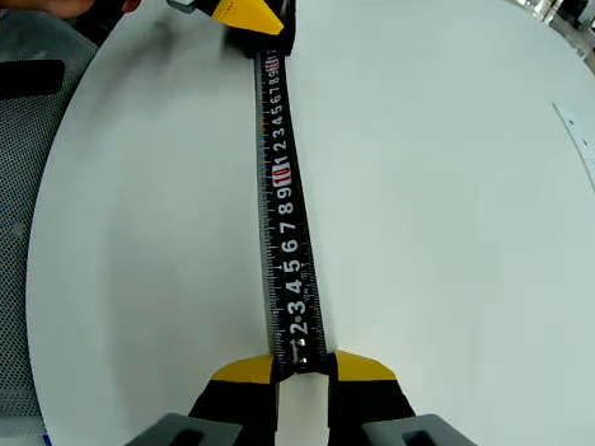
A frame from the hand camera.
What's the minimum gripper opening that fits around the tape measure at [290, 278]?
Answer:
To fit around the tape measure at [290, 278], the fingers should spread 22 mm.
